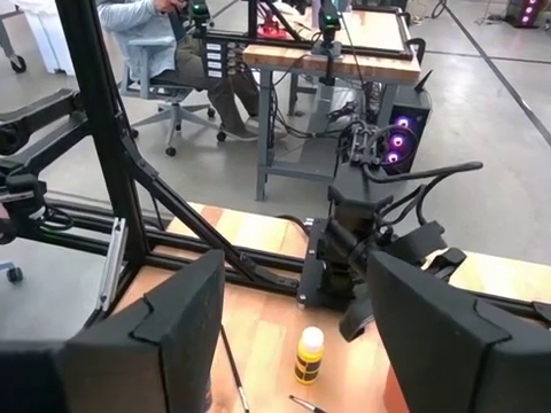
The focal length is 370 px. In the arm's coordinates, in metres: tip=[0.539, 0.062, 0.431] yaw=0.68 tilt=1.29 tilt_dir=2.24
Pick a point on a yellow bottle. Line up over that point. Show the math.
Yellow bottle: at (311, 339)
Going straight down, the gripper lands: below the image
Offset right in the image: about 0.053 m
Offset up in the image: about 0.196 m
Image right, in the arm's axes = (cos(yaw), sin(yaw)) = (cos(0.68), sin(0.68)) = (0.778, 0.629)
Image up, in the arm's axes = (-sin(yaw), cos(yaw)) = (-0.629, 0.778)
Move = offset right * image right + offset up * image up = 0.053 * (0.778, 0.629) + 0.196 * (-0.629, 0.778) = (-0.082, 0.186) m
Target = tip + move = (0.539, 0.062) + (-0.082, 0.186) = (0.457, 0.248) m
Length of the move = sqrt((-0.082)^2 + 0.186^2) = 0.203 m
Lined up before the move (within 0.02 m)? 0.203 >= 0.02, so no
